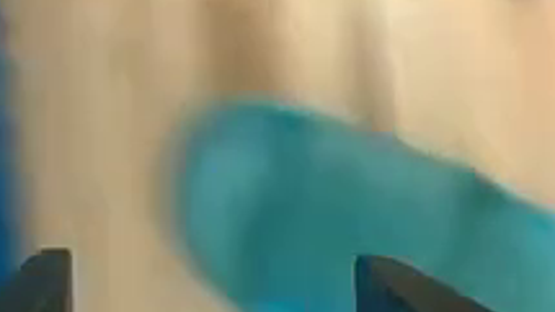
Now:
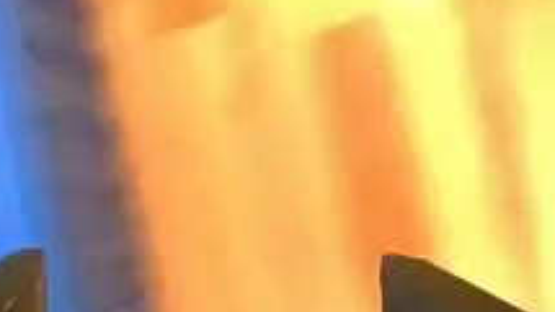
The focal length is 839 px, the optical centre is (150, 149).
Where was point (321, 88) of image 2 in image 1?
[203, 49]
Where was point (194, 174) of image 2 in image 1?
[74, 124]
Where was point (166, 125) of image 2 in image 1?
[51, 73]
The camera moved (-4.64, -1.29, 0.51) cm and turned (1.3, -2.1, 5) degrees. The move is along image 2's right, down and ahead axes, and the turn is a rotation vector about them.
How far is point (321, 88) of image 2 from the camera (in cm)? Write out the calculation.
Same point in image 1: (203, 49)
Lens distortion: small
Corrected for the turn = (203, 49) rotated by (-1.3, 2.1, -5) degrees = (226, 62)
Shift in x = 226 - 321 = -95 px
Pixels from centre = 226 - 150 = 76 px
Depth = (focal length * move right - pixels from centre * move ahead) / shift = (839 * (-4.64) - 76 * 0.51) / (-95) = (-3892.96 - 38.76) / (-95) = -3931.72 / (-95) = 41.4 cm
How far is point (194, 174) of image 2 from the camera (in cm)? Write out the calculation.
Same point in image 1: (74, 124)
Lens distortion: small
Corrected for the turn = (74, 124) rotated by (-1.3, 2.1, -5) degrees = (104, 148)
Shift in x = 104 - 194 = -90 px
Pixels from centre = 104 - 150 = -46 px
Depth = (focal length * move right - pixels from centre * move ahead) / shift = (839 * (-4.64) - (-46) * 0.51) / (-90) = (-3892.96 - (-23.46)) / (-90) = -3869.5 / (-90) = 43.0 cm
